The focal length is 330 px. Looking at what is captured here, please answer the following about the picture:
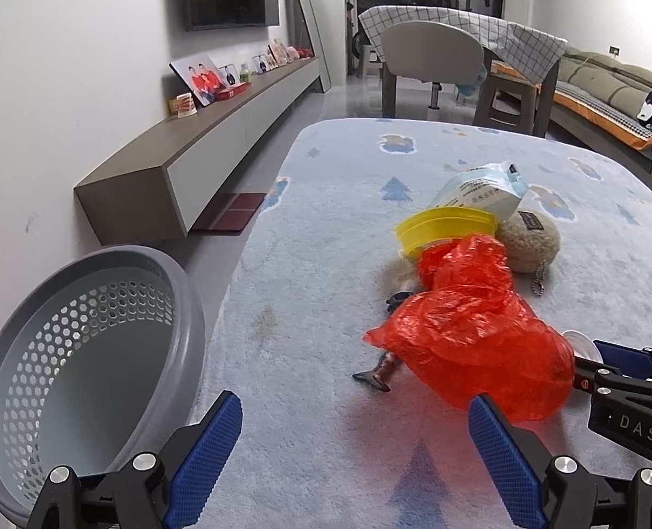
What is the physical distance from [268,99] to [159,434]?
4.956 ft

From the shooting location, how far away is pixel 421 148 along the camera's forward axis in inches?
18.07

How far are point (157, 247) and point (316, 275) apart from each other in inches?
40.63

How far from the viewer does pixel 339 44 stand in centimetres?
298.4

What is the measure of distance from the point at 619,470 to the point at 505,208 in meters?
0.198

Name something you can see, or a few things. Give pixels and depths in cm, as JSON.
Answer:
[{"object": "crumpled red plastic bag", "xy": [474, 324], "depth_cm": 13.8}, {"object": "low cabinet", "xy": [205, 152], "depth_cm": 85.7}, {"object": "grey perforated basket", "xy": [87, 367], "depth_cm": 30.5}]

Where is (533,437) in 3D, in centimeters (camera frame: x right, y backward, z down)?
(6.0, -7.2, 4.9)

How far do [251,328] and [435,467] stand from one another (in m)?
0.147

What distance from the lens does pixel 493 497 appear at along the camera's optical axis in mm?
120

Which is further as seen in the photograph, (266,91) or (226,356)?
(266,91)

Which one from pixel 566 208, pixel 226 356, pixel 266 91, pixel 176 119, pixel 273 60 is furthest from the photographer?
pixel 273 60

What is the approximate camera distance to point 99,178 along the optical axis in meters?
0.687

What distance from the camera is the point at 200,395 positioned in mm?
181

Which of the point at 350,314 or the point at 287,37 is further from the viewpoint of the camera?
the point at 287,37

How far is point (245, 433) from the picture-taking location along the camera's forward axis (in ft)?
0.530

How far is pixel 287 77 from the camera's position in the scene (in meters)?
1.683

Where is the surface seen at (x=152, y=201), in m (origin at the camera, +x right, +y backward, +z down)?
(-0.421, -0.716, -0.163)

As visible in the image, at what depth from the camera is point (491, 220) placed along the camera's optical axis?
210mm
